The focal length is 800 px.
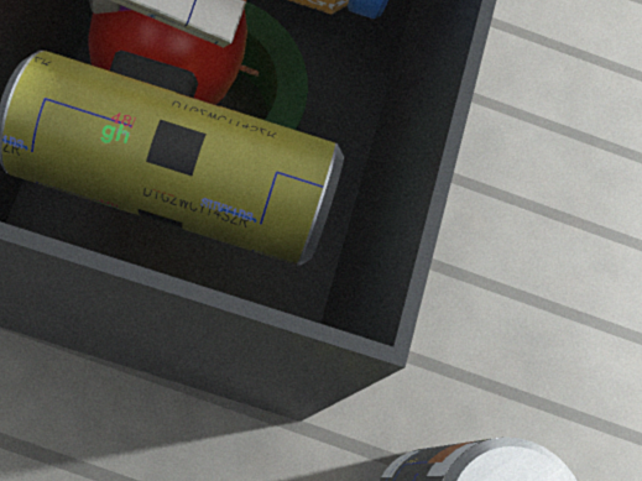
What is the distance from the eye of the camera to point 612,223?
1.704ft

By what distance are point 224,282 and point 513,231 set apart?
0.183 meters

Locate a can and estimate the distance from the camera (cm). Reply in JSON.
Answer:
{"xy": [167, 156], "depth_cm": 30.5}

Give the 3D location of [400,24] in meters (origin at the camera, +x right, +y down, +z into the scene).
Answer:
(0.052, -0.142, 0.533)

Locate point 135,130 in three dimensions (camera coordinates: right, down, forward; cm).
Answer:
(-7.1, -4.2, 30.5)

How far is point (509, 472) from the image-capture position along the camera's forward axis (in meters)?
0.338

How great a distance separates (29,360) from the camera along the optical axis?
1.425 ft

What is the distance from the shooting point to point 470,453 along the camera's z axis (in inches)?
13.38

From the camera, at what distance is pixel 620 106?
546 millimetres

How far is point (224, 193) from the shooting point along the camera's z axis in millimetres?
308

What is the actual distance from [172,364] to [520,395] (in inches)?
8.40

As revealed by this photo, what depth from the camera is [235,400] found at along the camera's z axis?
0.442m

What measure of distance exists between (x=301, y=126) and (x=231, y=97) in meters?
0.047

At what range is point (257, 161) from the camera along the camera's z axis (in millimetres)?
308
